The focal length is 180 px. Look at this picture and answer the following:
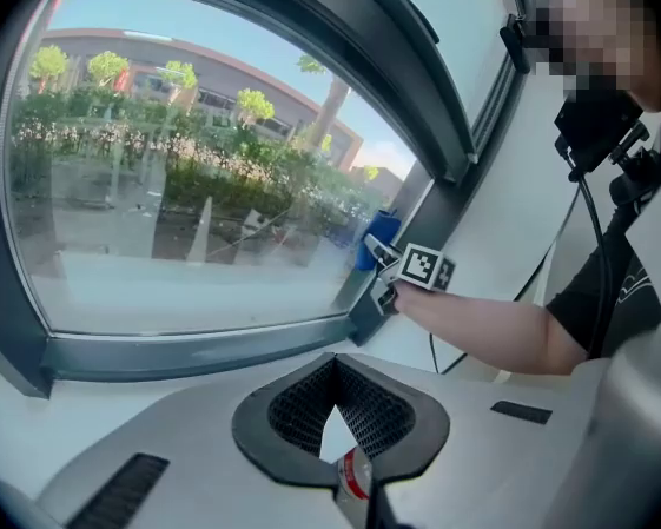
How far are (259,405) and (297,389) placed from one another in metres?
0.022

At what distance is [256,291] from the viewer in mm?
452

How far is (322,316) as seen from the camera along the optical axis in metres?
0.597

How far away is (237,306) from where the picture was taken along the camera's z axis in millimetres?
430

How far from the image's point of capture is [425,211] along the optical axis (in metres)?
0.492

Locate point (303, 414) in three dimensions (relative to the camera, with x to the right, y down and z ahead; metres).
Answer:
(-0.013, 0.074, 0.072)

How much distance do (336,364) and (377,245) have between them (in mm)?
307

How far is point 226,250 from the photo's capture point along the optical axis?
0.342 metres

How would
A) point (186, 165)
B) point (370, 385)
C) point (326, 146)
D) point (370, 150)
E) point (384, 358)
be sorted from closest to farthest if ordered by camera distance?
point (370, 385) < point (186, 165) < point (326, 146) < point (370, 150) < point (384, 358)

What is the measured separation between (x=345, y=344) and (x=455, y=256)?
1.552 ft

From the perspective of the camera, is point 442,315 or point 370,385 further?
point 442,315

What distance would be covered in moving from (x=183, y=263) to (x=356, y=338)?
1.983 ft

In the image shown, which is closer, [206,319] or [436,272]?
[436,272]

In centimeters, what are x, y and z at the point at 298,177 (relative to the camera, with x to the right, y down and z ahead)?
(-6.3, -17.4, 33.2)

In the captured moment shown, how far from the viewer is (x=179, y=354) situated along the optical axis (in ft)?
0.931

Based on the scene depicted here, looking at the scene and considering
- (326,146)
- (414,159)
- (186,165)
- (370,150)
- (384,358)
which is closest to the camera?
(186,165)

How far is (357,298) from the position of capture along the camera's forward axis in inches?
25.59

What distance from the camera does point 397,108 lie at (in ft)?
0.800

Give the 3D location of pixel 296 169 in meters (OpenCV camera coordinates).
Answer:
(-0.066, -0.185, 0.318)

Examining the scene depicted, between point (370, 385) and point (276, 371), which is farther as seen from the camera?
point (276, 371)

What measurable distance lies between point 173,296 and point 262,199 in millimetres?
293

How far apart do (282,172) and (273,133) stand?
72 millimetres

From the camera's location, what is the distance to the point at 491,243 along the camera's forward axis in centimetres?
38.3
